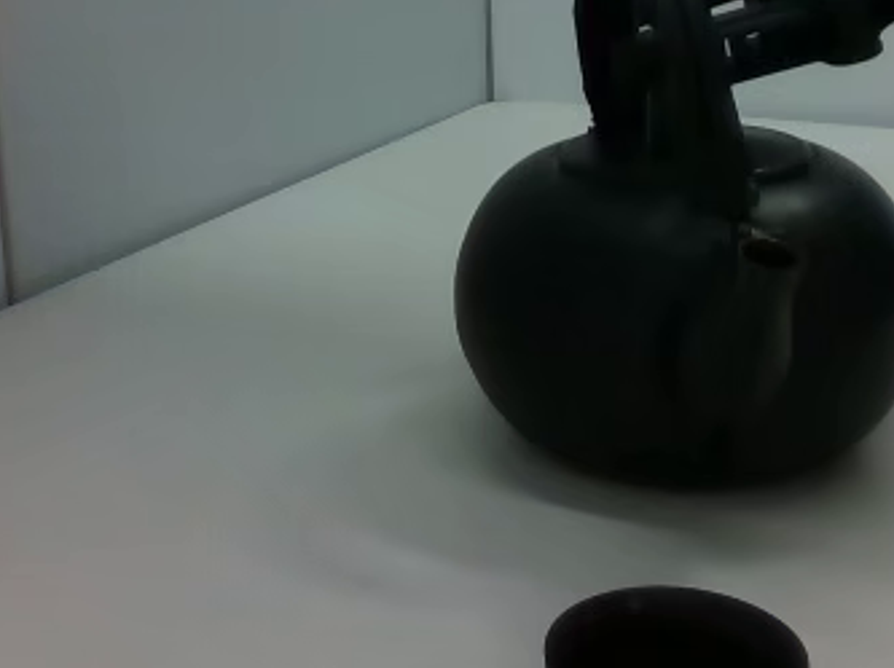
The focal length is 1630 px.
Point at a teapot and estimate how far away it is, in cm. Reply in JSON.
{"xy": [688, 291], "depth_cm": 42.6}
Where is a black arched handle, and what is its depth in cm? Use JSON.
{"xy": [653, 60], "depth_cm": 44.9}
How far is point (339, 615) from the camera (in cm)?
40.2
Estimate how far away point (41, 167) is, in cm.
65.5
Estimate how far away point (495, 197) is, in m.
0.490
